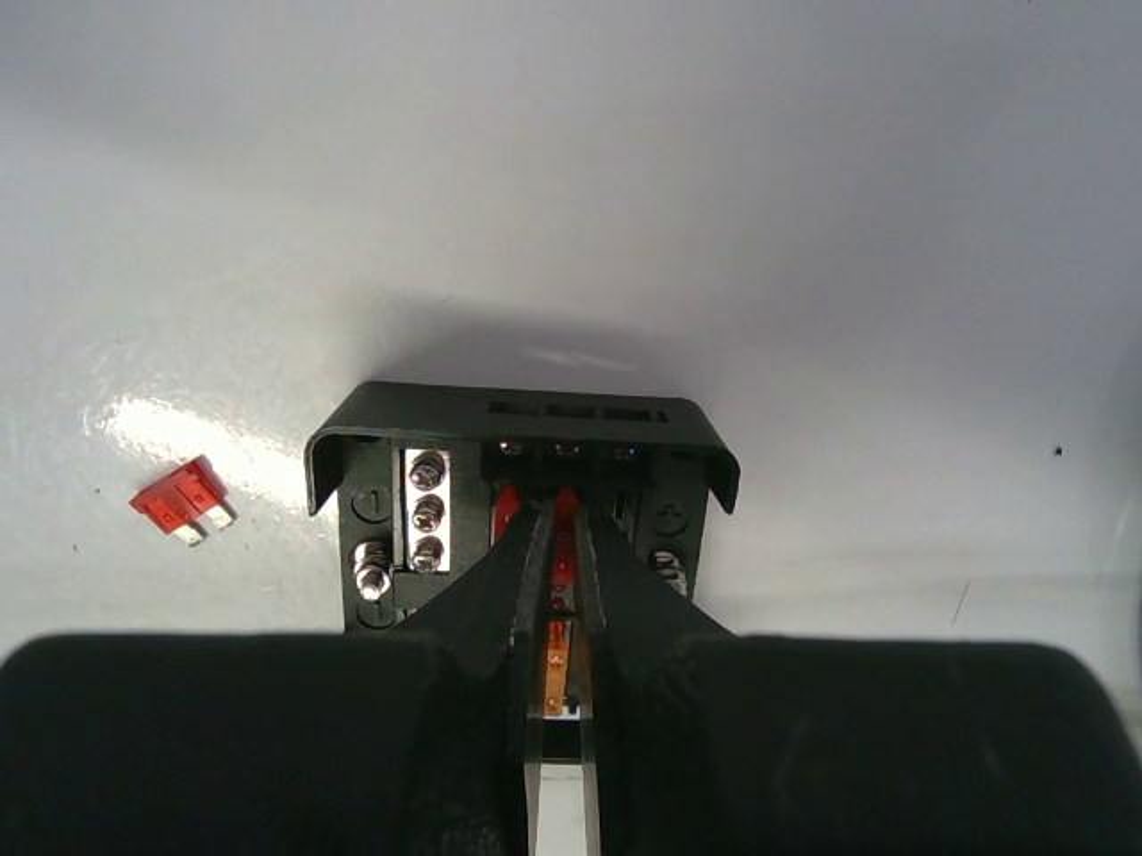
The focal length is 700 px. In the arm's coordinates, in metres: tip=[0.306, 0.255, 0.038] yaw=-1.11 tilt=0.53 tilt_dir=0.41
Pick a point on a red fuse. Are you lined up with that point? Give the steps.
Red fuse: at (188, 494)
Where the gripper would land: (550, 462)
Offset right in the picture ≈ -0.091 m
Offset up in the picture ≈ -0.006 m
Picture right, in the arm's axes = (cos(yaw), sin(yaw)) = (cos(-1.11), sin(-1.11)) = (0.445, -0.896)
Picture up, in the arm's axes = (-sin(yaw), cos(yaw)) = (0.896, 0.445)
Move = offset right × picture right + offset up × picture up = -0.091 × (0.445, -0.896) + (-0.006) × (0.896, 0.445) = (-0.046, 0.079) m
Target = tip + move = (0.306, 0.255) + (-0.046, 0.079) = (0.260, 0.334) m
Length of the move = √((-0.046)² + 0.079²) = 0.091 m
Lined up (within 0.02 m)? 0.091 ≥ 0.02, so no
